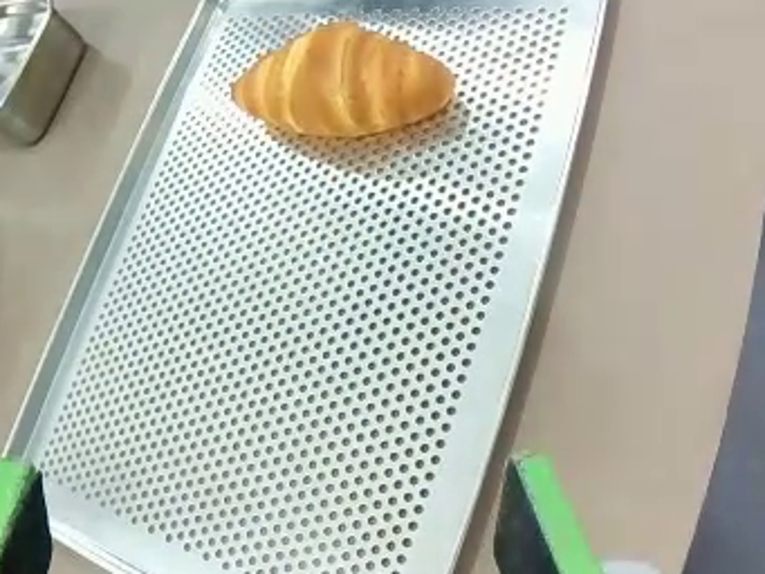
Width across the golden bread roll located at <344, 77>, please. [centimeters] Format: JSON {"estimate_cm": 6.9}
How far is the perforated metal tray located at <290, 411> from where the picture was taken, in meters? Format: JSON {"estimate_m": 0.422}
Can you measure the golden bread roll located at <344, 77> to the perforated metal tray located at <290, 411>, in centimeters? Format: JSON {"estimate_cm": 18.4}
